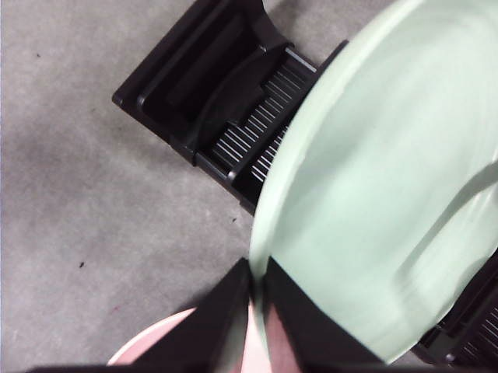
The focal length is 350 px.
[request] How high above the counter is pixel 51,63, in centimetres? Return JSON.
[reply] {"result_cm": 0.0}
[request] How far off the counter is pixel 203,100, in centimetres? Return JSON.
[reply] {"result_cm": 4.7}
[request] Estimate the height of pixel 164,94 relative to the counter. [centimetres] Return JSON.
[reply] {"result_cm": 7.5}
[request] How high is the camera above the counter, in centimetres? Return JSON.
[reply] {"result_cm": 26.1}
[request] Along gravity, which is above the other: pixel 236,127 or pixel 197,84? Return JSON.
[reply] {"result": "pixel 197,84"}
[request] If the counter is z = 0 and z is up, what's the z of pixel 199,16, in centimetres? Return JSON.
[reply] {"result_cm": 8.5}
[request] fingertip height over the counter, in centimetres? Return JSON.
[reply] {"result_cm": 13.5}
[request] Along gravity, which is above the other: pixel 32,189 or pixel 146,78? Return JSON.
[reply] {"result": "pixel 146,78"}
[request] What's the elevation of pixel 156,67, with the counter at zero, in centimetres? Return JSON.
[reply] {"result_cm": 8.6}
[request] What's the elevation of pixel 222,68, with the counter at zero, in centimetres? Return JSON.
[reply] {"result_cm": 4.9}
